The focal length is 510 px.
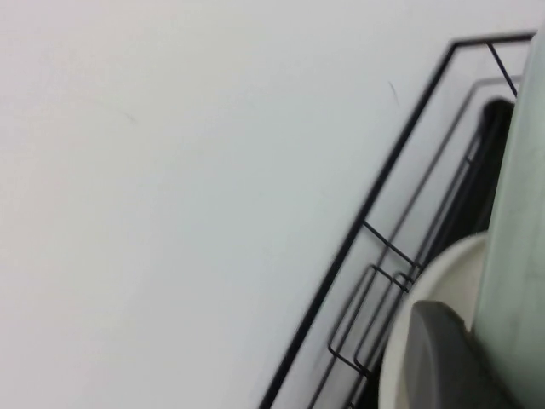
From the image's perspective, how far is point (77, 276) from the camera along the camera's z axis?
0.294 meters

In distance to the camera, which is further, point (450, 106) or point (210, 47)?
point (450, 106)

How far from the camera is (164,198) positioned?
1.045 ft

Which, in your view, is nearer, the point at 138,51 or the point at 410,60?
the point at 138,51

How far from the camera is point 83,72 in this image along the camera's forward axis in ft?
0.941

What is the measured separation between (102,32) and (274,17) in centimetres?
11.6

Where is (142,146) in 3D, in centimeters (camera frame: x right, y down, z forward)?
(-7.6, -3.9, 30.8)

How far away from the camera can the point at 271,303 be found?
0.369 m

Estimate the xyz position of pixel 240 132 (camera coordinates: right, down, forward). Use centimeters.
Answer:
(-2.0, -5.3, 34.2)

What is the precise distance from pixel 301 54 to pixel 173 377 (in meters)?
0.234

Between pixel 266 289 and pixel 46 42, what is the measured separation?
207 mm

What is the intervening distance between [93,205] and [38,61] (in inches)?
3.22

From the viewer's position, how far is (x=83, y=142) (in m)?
0.291

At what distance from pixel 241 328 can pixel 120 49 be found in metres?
0.196

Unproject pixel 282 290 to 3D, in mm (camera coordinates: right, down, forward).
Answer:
(9, 58, 373)

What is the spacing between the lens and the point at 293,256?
0.375 m

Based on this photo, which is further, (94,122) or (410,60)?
(410,60)

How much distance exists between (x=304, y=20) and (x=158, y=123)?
0.131 m

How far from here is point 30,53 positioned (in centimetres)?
27.2

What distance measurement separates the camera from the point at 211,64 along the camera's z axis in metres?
0.326

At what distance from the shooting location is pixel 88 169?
0.294 metres
